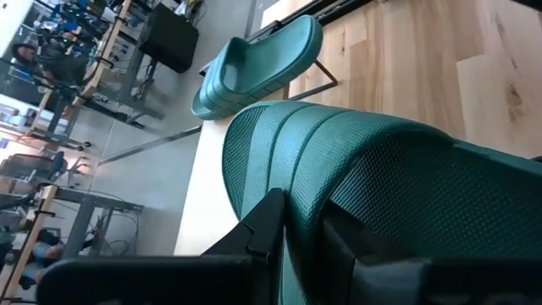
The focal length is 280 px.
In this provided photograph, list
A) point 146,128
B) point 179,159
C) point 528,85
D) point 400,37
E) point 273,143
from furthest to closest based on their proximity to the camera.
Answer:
point 146,128, point 179,159, point 400,37, point 528,85, point 273,143

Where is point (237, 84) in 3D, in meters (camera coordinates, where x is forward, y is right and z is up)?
(0.419, -0.054, 0.108)

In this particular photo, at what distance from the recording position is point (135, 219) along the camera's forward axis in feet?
9.677

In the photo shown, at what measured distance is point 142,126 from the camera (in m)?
3.911

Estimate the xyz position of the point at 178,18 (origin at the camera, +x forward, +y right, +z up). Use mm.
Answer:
(3237, -1125, 1623)

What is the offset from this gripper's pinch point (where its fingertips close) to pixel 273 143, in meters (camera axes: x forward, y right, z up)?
(0.016, -0.010, 0.024)

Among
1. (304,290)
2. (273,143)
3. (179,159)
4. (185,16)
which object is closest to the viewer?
(304,290)

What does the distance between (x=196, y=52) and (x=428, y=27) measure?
3517 millimetres

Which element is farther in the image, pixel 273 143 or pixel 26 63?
pixel 26 63

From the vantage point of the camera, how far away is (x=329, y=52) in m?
0.589

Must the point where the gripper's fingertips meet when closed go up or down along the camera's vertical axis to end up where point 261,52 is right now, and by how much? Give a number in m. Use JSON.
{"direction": "up", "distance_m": 0.170}

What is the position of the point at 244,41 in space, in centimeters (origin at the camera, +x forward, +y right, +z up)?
(43.2, -4.5, 17.9)

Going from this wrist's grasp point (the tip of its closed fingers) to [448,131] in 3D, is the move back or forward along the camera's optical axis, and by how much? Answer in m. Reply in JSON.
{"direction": "forward", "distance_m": 0.259}

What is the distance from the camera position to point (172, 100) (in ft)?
11.613

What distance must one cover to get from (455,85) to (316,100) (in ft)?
0.819

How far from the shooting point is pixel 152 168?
10.730ft

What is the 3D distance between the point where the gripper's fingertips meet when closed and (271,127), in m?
0.041

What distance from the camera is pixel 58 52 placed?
287.3 centimetres

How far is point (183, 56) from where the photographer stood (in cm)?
324.7

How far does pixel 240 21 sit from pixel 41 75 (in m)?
2.279

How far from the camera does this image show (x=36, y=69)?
297.5 centimetres

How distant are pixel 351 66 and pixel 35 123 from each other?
162.45 inches

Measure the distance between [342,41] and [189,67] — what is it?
125.73 inches

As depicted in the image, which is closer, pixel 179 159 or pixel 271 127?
pixel 271 127

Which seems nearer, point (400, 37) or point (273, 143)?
point (273, 143)

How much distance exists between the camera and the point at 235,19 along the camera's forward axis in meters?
3.151

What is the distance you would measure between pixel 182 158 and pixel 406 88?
2.602 meters
